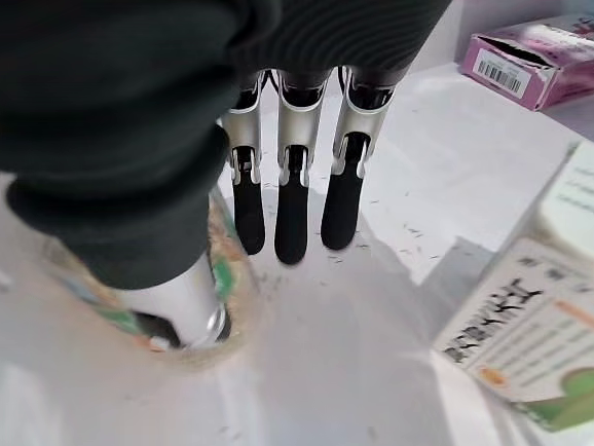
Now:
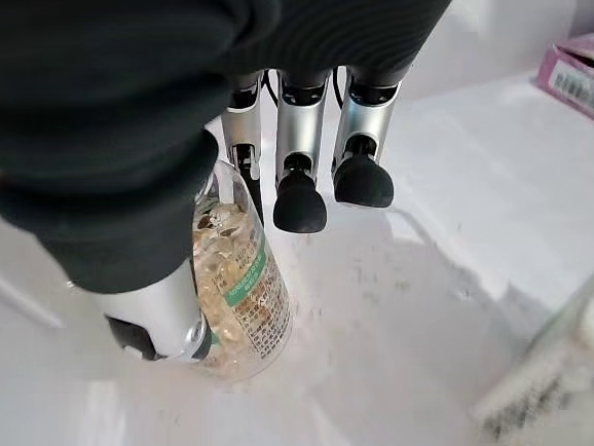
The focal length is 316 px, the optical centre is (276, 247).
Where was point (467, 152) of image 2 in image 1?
[409, 130]
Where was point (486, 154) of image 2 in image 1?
[426, 131]
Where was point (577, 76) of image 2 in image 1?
[497, 62]
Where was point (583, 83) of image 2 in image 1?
[502, 68]
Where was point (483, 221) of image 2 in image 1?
[428, 187]
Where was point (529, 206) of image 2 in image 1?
[466, 172]
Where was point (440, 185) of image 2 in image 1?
[388, 158]
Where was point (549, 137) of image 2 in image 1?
[477, 115]
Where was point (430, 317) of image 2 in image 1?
[389, 271]
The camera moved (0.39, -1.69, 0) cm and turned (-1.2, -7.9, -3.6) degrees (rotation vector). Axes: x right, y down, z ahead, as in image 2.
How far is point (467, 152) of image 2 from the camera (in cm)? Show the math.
Match in image 1: (409, 130)
Lens distortion: small
Corrected for the turn = (409, 130) rotated by (1.2, 7.9, 3.6) degrees = (473, 124)
Disparity in y = 124 - 152 = -28 px
Pixels from centre = 124 - 247 = -123 px
Depth = (focal length * move down - pixels from centre * move ahead) / disparity = (316 * (-1.69) - (-123) * 0) / (-28) = (-534.04 - 0) / (-28) = -534.04 / (-28) = 19.1 cm
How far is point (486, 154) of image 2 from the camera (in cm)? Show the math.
Match in image 1: (426, 131)
Lens distortion: small
Corrected for the turn = (426, 131) rotated by (1.2, 7.9, 3.6) degrees = (493, 125)
Disparity in y = 125 - 154 = -29 px
Pixels from centre = 125 - 247 = -122 px
Depth = (focal length * move down - pixels from centre * move ahead) / disparity = (316 * (-1.69) - (-122) * 0) / (-29) = (-534.04 - 0) / (-29) = -534.04 / (-29) = 18.4 cm
